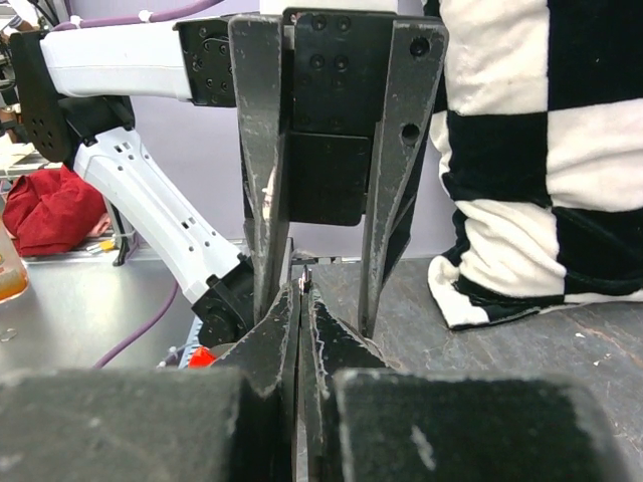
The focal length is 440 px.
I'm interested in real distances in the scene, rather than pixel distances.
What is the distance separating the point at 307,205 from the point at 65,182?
811mm

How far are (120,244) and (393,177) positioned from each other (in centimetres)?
69.9

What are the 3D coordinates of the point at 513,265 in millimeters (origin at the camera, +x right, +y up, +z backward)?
(250, -32, -574)

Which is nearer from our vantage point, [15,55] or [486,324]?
[15,55]

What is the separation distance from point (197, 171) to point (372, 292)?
630mm

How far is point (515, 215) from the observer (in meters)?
0.565

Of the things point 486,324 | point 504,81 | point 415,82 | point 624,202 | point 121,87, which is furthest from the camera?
point 486,324

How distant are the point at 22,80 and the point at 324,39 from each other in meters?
0.360

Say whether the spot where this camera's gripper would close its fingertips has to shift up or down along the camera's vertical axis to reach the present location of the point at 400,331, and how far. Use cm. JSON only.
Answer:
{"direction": "down", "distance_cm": 10.4}

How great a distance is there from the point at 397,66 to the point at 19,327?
2.175 ft

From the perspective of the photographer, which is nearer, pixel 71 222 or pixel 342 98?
pixel 342 98

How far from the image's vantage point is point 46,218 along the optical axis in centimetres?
77.4

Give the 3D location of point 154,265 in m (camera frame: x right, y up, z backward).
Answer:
(-0.284, -0.042, -0.727)

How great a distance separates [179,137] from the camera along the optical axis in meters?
0.702

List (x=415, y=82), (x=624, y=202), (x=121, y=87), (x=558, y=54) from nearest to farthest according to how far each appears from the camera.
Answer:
1. (x=415, y=82)
2. (x=121, y=87)
3. (x=558, y=54)
4. (x=624, y=202)

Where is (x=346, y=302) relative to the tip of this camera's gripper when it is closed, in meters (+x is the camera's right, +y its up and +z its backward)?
(0.042, -0.073, -0.489)

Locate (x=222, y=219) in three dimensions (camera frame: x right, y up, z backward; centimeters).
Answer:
(-18.0, 3.9, -78.3)

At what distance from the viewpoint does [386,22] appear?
17.2cm

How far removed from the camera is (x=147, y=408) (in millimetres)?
32

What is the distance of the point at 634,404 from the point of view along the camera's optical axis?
47.6 centimetres

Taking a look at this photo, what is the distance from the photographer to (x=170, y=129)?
27.35 inches

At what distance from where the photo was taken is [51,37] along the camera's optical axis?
1.206ft

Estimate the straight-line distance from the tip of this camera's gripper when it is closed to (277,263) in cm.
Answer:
2.8

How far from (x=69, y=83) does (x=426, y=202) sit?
0.560 meters

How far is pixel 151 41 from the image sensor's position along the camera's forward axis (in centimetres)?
31.9

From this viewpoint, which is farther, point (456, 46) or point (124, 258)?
point (124, 258)

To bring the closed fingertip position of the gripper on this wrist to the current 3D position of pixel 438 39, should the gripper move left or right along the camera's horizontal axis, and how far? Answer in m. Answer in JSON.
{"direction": "right", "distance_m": 0.051}
